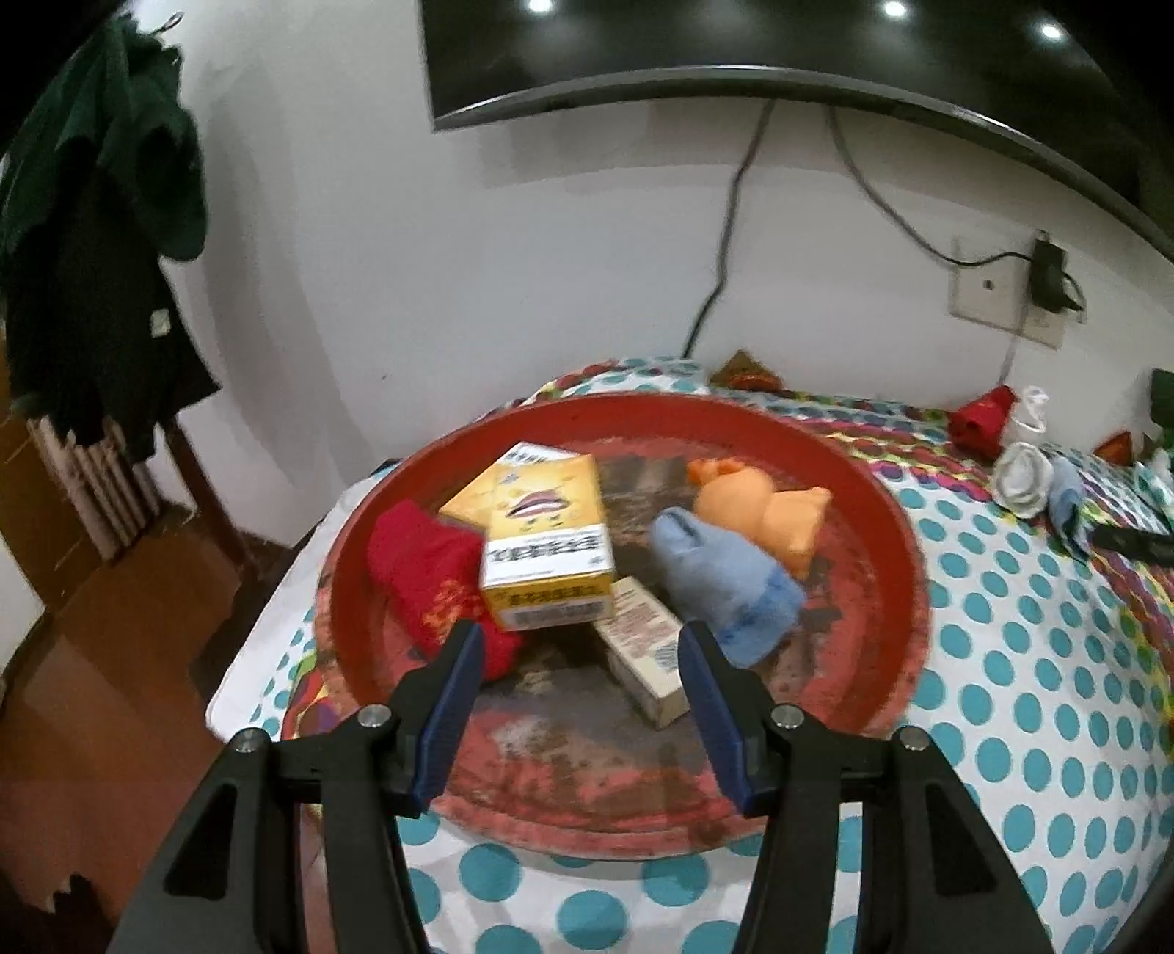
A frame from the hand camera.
- Suppose a coordinate system puts the orange toy at a higher x than the red sock seen at (422, 561). Toward which image side, left or right, does x increase?
- Right.
- Sweeping your eyes across this photo in one direction, from which side, left or right, should you start so that the red sock seen at (422, 561) is seen before the orange toy?
- Left.
